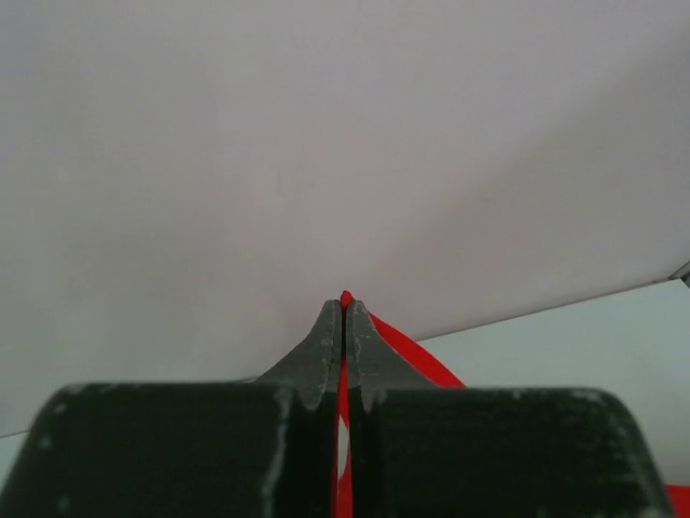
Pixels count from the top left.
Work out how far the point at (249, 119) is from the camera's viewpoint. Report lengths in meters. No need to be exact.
about 0.20 meters

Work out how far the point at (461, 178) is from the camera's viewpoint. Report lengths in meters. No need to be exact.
about 0.29 meters

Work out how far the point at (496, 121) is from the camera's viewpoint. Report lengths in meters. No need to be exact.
about 0.26 meters

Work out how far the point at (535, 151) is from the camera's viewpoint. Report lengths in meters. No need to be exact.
about 0.30 meters

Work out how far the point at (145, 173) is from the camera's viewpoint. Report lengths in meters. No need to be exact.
about 0.20 meters

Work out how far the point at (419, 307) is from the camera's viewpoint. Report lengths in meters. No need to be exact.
about 0.43 meters

